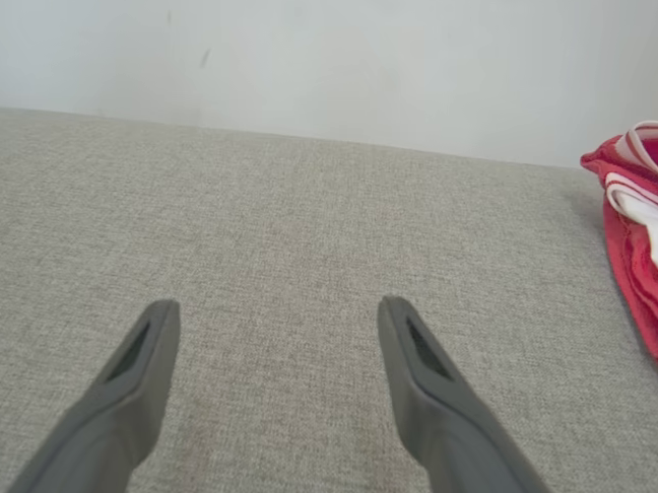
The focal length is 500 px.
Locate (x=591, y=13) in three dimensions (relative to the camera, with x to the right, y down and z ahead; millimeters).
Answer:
(220, -195, 451)

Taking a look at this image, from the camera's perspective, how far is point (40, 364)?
14.9 centimetres

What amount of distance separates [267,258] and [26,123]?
213 millimetres

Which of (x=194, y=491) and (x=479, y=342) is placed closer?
(x=194, y=491)

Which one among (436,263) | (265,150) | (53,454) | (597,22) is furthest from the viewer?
(597,22)

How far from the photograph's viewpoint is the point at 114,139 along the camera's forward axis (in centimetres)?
29.8

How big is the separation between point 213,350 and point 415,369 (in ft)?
0.303

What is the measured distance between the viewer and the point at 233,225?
226 mm

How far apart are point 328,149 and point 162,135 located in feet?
0.337

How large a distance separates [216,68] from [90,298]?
14.78 inches

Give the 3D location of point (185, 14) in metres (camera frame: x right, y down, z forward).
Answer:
(-0.134, -0.214, 0.475)

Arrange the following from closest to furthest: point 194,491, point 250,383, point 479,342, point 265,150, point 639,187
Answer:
point 194,491 → point 250,383 → point 479,342 → point 639,187 → point 265,150

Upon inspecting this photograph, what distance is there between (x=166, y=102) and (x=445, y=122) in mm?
281

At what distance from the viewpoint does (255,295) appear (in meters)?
0.187

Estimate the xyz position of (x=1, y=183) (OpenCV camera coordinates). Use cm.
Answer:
(-16.2, -3.2, 23.9)

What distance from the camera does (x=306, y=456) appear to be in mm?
135

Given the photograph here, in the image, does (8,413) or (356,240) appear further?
(356,240)

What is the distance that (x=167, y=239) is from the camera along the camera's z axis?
211 millimetres

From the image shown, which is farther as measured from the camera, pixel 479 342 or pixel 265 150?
pixel 265 150

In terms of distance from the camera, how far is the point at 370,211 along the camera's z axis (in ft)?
0.826

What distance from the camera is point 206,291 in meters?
0.186

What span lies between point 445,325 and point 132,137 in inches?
8.73

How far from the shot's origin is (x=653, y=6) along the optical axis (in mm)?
444
